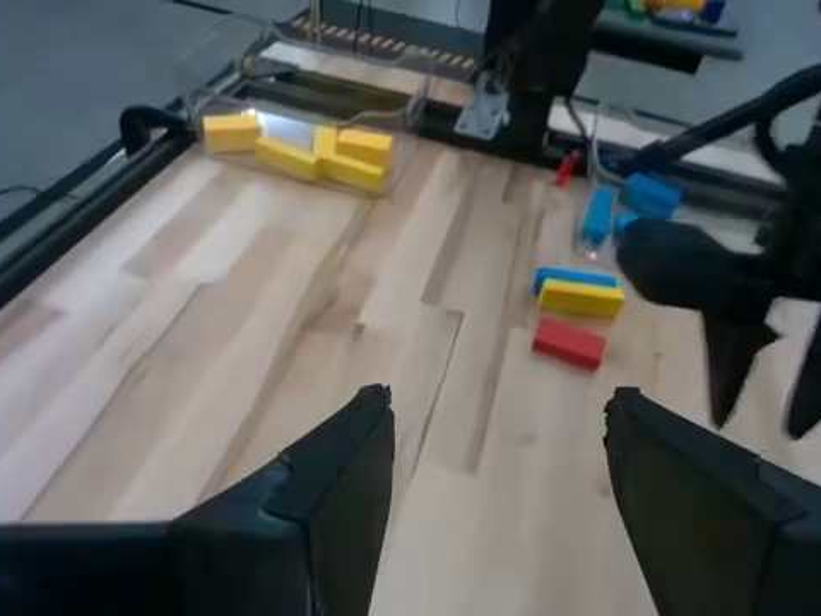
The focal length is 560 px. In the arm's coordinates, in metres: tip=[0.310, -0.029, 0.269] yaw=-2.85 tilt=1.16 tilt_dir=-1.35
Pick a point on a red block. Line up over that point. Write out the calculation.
Red block: pixel (570, 343)
Spot straight below the gripper: below the picture
Error right in the picture: about 0.133 m
Error up in the picture: about 0.264 m
Picture right, in the arm's axes = (cos(yaw), sin(yaw)) = (cos(-2.85), sin(-2.85)) = (-0.958, -0.287)
Picture up, in the arm's axes = (-sin(yaw), cos(yaw)) = (0.287, -0.958)
Move = error right * picture right + error up * picture up = 0.133 * (-0.958, -0.287) + 0.264 * (0.287, -0.958) = (-0.052, -0.291) m
Target = tip + move = (0.310, -0.029) + (-0.052, -0.291) = (0.258, -0.320) m
Distance to move = sqrt((-0.052)^2 + (-0.291)^2) = 0.296 m
Lined up before the move (within 0.02 m)? 0.296 >= 0.02, so no
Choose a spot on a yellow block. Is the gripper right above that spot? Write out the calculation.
Yellow block: pixel (573, 298)
Spot straight below the gripper: below the picture
Error right in the picture: about 0.144 m
Error up in the picture: about 0.315 m
Picture right, in the arm's axes = (cos(yaw), sin(yaw)) = (cos(-2.85), sin(-2.85)) = (-0.958, -0.287)
Picture up, in the arm's axes = (-sin(yaw), cos(yaw)) = (0.287, -0.958)
Move = error right * picture right + error up * picture up = 0.144 * (-0.958, -0.287) + 0.315 * (0.287, -0.958) = (-0.048, -0.343) m
Target = tip + move = (0.310, -0.029) + (-0.048, -0.343) = (0.262, -0.372) m
Distance to move = sqrt((-0.048)^2 + (-0.343)^2) = 0.346 m
Lined up (within 0.02 m)? 0.346 >= 0.02, so no
